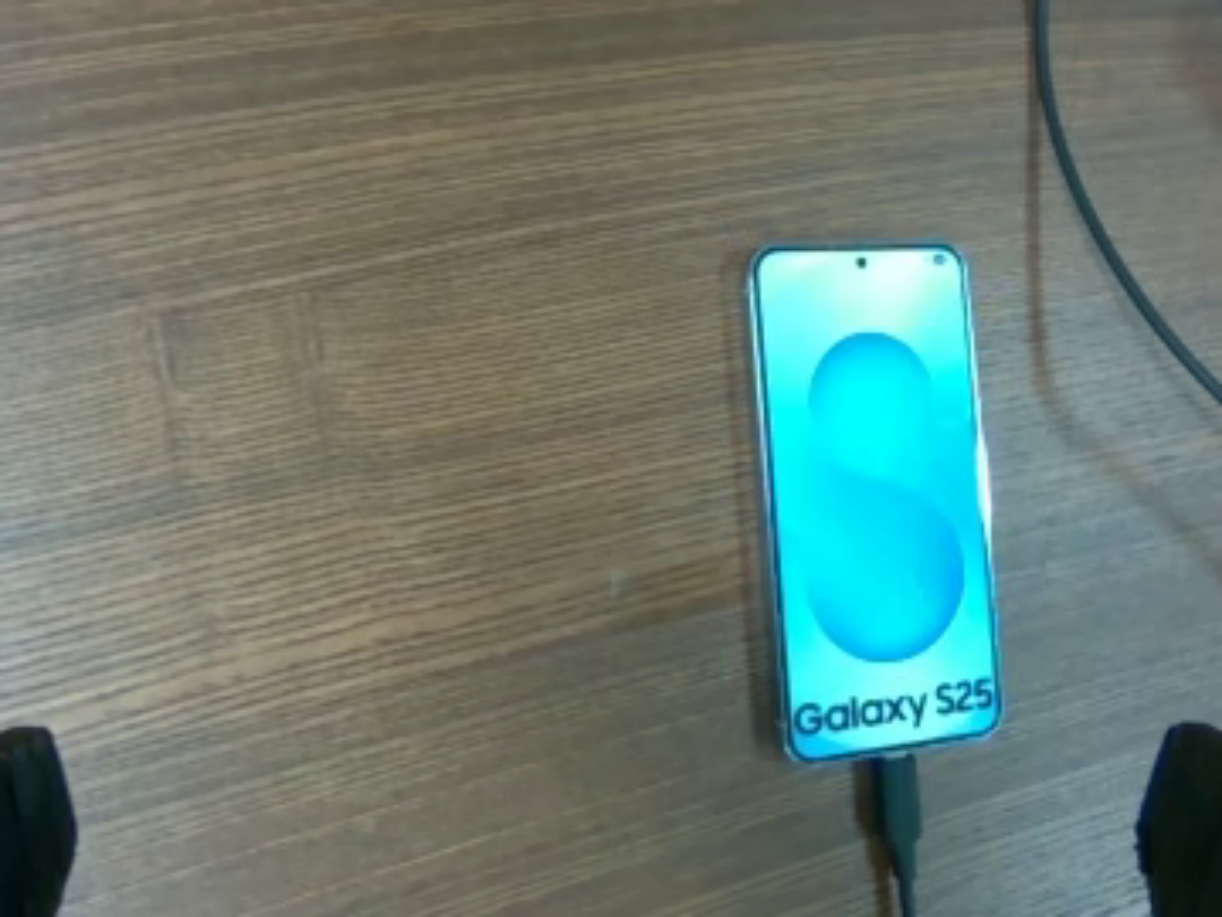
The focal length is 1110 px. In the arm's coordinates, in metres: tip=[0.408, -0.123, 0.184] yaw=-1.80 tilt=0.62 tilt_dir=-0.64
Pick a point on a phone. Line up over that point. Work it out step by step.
Phone: pixel (863, 307)
Where the gripper would land: (393, 600)
Offset right in the image ~ 0.132 m
Offset up in the image ~ 0.085 m
Image right, in the arm's axes = (cos(yaw), sin(yaw)) = (cos(-1.80), sin(-1.80)) = (-0.227, -0.974)
Image up, in the arm's axes = (-sin(yaw), cos(yaw)) = (0.974, -0.227)
Move = offset right * image right + offset up * image up = 0.132 * (-0.227, -0.974) + 0.085 * (0.974, -0.227) = (0.053, -0.148) m
New position = tip + move = (0.408, -0.123) + (0.053, -0.148) = (0.461, -0.271) m
Distance to move = sqrt(0.053**2 + (-0.148)**2) = 0.157 m
Lined up already (within 0.02 m)? 0.157 >= 0.02, so no
